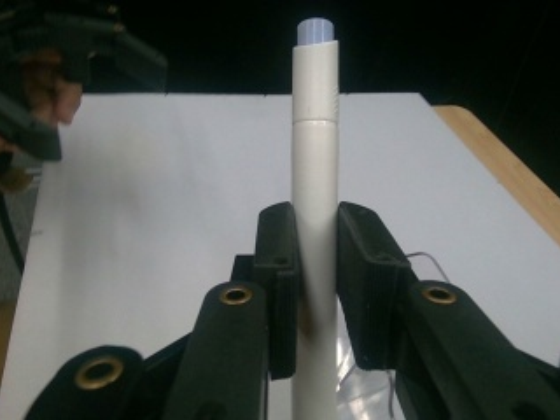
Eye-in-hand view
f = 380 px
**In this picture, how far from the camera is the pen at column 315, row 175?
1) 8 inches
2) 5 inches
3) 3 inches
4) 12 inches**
3)

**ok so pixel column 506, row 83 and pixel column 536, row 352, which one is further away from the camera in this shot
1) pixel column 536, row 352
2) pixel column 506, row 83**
2)

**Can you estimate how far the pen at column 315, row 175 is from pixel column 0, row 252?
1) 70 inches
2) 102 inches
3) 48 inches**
3)

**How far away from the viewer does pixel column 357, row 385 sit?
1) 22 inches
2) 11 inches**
2)

